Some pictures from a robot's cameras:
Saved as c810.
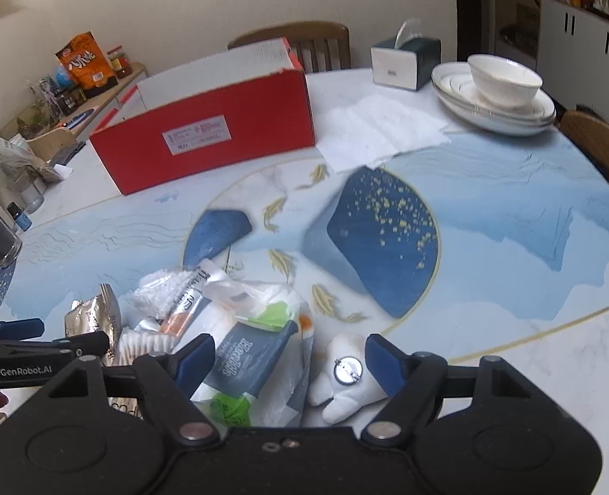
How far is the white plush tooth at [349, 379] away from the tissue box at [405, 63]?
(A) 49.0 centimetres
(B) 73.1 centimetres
A
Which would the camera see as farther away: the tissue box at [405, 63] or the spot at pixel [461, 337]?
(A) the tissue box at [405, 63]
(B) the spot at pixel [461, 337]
A
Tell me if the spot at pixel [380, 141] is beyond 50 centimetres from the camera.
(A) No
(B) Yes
A
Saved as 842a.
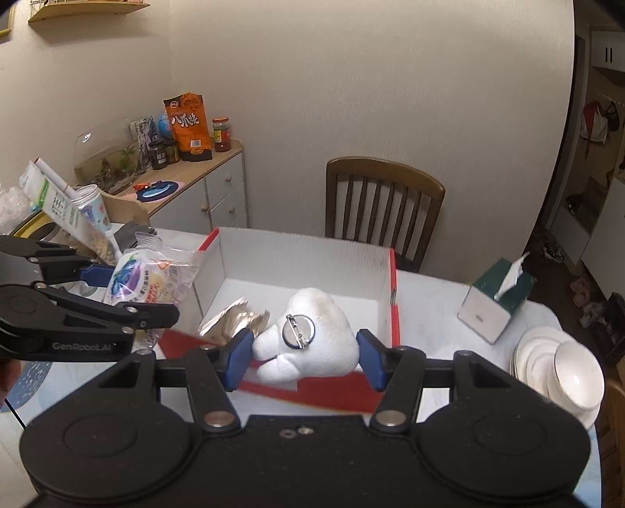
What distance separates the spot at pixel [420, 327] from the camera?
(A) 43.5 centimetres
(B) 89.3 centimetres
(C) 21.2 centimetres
A
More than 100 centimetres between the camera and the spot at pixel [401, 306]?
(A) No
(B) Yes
A
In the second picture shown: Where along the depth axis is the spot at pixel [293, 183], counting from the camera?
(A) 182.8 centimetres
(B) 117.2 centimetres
B
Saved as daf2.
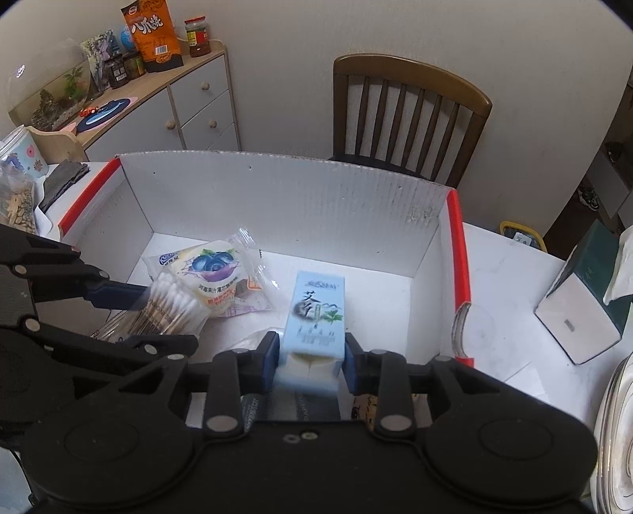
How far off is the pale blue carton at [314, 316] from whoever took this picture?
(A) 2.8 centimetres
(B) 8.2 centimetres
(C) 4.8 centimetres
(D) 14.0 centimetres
D
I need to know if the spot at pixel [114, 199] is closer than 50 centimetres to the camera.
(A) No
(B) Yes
B
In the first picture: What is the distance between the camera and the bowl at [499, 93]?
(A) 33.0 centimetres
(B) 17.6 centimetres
A
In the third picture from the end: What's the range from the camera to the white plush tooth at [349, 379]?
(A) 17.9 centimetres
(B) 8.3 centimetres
A
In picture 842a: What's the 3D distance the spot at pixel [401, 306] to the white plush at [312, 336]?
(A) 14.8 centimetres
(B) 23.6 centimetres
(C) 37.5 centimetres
C
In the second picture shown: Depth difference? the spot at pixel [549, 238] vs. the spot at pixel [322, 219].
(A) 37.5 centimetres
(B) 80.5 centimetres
B
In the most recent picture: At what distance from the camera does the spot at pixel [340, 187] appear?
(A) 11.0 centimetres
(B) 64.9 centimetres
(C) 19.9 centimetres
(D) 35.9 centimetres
C
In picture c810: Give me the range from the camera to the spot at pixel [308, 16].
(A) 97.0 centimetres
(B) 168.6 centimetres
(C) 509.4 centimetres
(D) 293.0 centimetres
A
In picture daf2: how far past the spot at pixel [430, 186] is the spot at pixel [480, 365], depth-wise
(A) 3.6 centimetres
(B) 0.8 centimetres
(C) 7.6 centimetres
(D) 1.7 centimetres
A
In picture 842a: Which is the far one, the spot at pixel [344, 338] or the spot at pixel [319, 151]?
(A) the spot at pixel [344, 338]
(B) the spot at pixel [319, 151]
B
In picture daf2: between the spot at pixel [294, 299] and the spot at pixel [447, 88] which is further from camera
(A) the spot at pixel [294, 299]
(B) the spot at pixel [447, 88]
B
